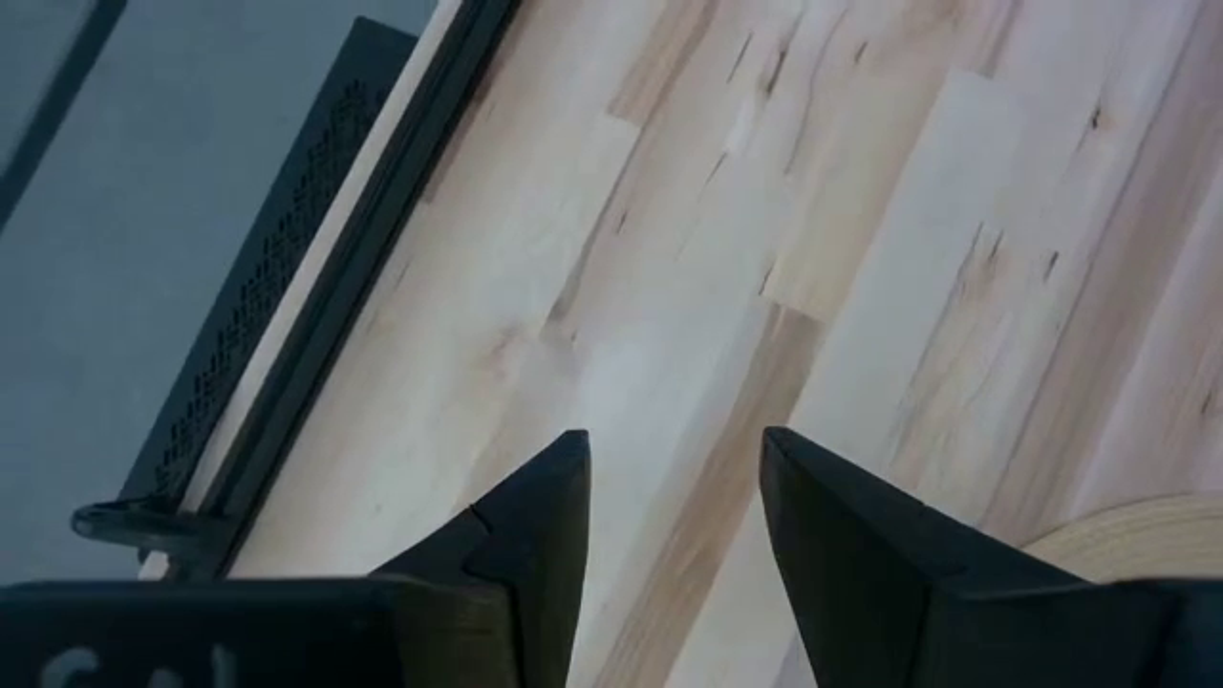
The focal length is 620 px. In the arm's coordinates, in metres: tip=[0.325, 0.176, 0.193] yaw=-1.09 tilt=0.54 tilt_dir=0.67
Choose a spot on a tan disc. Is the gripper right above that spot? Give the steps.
Tan disc: at (1153, 537)
Going straight down, the gripper lands at: (686, 461)
Offset right in the picture ≈ 0.209 m
Offset up in the picture ≈ -0.037 m
Picture right, in the arm's axes = (cos(yaw), sin(yaw)) = (cos(-1.09), sin(-1.09)) = (0.462, -0.887)
Picture up, in the arm's axes = (-sin(yaw), cos(yaw)) = (0.887, 0.462)
Move = offset right * picture right + offset up * picture up = 0.209 * (0.462, -0.887) + (-0.037) * (0.887, 0.462) = (0.064, -0.202) m
New position = tip + move = (0.325, 0.176) + (0.064, -0.202) = (0.389, -0.026) m
Distance to move = sqrt(0.064^2 + (-0.202)^2) = 0.212 m
Lined up (within 0.02 m)? 0.212 >= 0.02, so no
